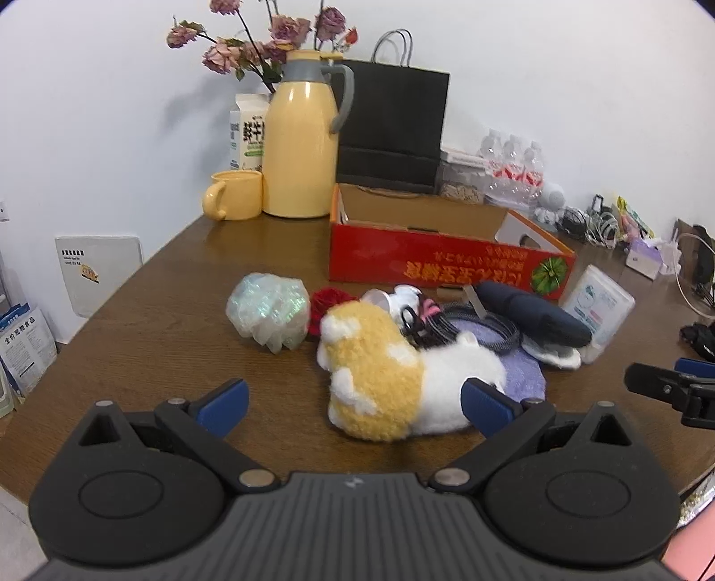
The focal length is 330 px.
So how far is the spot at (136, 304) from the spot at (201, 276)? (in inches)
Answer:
3.5in
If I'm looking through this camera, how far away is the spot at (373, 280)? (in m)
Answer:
0.389m
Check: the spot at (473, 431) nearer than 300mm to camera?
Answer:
yes
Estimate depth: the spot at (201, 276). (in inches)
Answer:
14.7in
